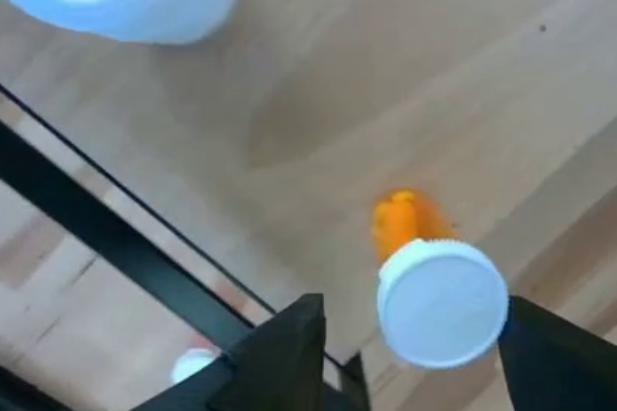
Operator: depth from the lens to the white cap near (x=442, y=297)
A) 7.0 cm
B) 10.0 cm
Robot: B
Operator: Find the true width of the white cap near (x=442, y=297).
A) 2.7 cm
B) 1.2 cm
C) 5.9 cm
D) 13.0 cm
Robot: A
